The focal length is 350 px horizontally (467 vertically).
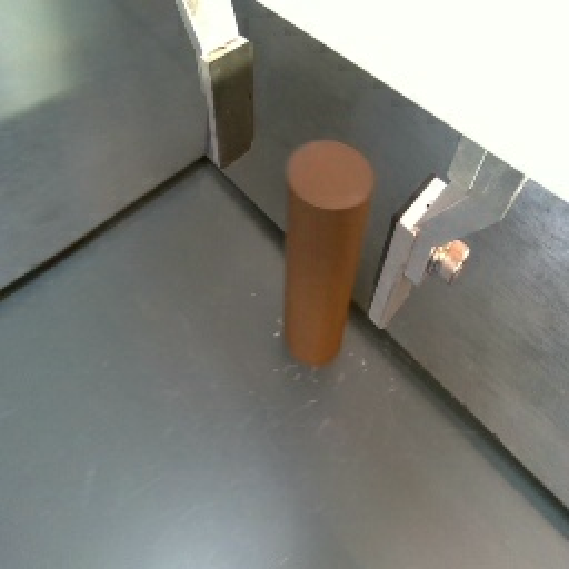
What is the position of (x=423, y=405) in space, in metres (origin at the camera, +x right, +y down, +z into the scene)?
(0.091, 0.056, 0.217)

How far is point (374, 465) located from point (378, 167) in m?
0.144

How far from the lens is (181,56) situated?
0.310 metres

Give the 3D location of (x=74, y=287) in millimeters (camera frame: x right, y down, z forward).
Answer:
(-153, 0, 260)

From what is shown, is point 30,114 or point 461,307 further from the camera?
point 30,114

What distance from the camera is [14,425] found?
208 millimetres

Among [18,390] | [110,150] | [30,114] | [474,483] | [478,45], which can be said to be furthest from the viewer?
[110,150]

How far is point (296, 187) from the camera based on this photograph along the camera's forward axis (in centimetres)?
15.8

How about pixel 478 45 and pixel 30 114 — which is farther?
pixel 30 114

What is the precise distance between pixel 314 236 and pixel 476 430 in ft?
0.461

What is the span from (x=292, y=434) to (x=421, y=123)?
0.170 m

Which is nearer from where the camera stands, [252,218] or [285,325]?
[285,325]

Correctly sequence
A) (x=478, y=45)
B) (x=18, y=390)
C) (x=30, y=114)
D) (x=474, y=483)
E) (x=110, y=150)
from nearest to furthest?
(x=478, y=45), (x=474, y=483), (x=18, y=390), (x=30, y=114), (x=110, y=150)

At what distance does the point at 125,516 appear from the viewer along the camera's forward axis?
185mm

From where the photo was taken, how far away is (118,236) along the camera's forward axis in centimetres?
28.7

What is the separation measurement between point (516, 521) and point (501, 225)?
122 millimetres

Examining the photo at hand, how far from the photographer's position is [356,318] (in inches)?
9.78

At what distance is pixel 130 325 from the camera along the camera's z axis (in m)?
0.244

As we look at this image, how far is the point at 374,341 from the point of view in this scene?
24.0cm

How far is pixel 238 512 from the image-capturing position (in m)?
0.187

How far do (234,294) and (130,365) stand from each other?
0.262 feet

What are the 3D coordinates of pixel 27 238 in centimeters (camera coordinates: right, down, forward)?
(-18.7, -2.7, 25.7)

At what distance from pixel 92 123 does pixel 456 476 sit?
31.7 centimetres
